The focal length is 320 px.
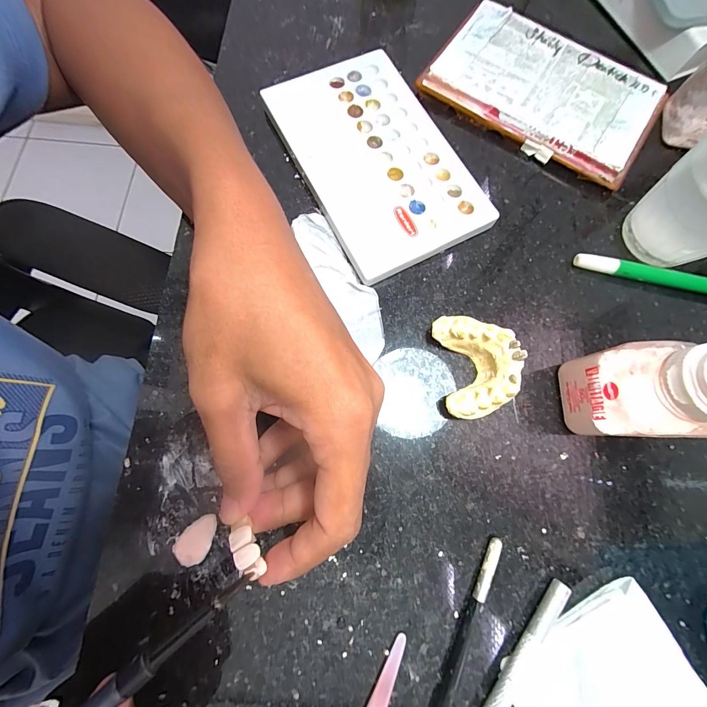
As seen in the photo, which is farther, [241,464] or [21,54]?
[21,54]

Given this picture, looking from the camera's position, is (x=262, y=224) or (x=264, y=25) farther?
(x=264, y=25)

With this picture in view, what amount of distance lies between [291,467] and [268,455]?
0.042 feet

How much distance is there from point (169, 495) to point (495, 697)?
7.05 inches

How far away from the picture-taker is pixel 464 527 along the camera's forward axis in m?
0.16

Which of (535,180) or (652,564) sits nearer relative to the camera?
(652,564)

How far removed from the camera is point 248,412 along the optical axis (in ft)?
0.41

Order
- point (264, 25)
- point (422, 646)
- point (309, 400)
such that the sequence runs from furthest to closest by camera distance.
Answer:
point (264, 25), point (422, 646), point (309, 400)

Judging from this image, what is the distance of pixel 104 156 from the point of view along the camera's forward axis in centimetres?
117.1

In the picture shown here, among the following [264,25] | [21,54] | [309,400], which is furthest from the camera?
[264,25]

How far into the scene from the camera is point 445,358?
0.18 meters

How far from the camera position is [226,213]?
0.12m

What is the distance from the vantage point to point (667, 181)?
17.4 centimetres

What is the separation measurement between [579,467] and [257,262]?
7.57 inches

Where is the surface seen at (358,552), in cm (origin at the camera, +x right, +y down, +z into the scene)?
(0.2, 10.0, 15.9)

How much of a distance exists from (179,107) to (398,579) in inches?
9.65

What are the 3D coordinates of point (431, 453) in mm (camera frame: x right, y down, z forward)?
(42, 54, 171)

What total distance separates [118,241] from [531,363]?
41.3 cm

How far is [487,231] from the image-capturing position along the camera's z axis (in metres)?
0.20

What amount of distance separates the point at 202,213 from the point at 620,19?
0.35m

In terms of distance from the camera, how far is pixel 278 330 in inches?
4.46

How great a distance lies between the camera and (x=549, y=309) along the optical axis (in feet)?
0.63

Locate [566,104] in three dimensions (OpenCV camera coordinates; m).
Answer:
(0.142, -0.166, 0.211)
